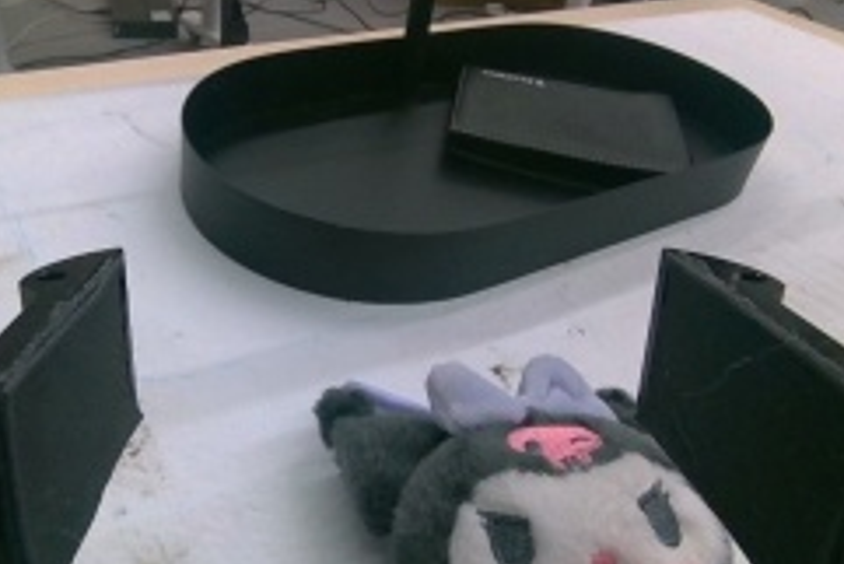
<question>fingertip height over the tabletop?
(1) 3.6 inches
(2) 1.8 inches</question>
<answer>(1) 3.6 inches</answer>
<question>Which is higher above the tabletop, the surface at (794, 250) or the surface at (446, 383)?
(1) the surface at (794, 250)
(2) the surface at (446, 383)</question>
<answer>(2) the surface at (446, 383)</answer>
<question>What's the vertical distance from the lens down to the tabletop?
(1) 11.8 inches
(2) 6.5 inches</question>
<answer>(2) 6.5 inches</answer>
